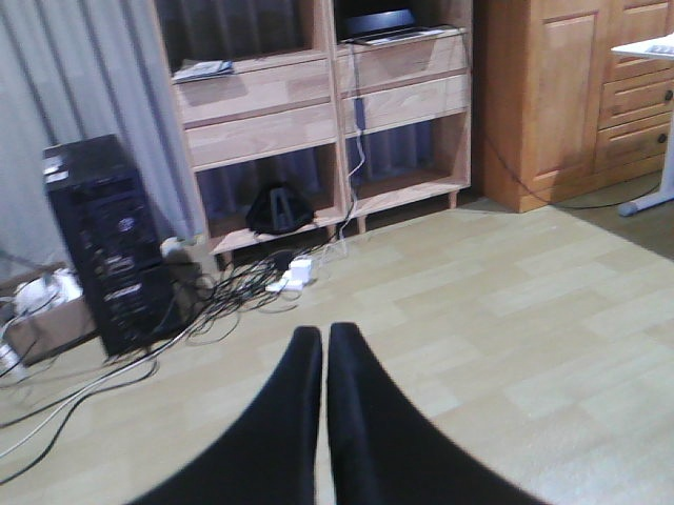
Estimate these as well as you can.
In the camera image, which one lacks the other on its right side: the white power strip or the black computer tower? the white power strip
To set a sponge in the same half of the image as the black computer tower, should the robot put it in the right or left half? left
Sweeping upward from the bottom border of the picture, would the black computer tower be reached after the laptop? no
Trimming the image from the top edge downward, which of the laptop or the white power strip stays visible longer? the white power strip
